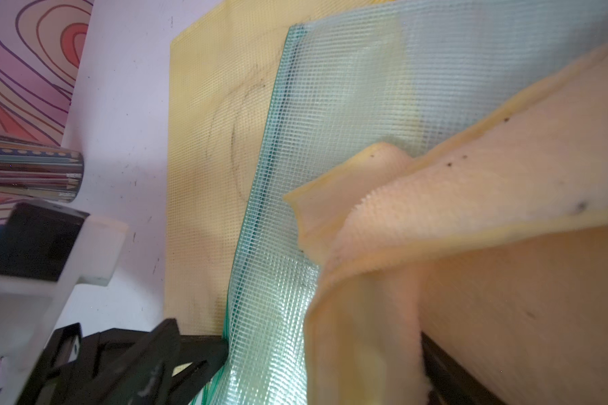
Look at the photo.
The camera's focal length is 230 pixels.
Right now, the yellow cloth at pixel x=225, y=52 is 242 mm from the gripper tips.
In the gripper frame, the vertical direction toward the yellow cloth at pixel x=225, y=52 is up.
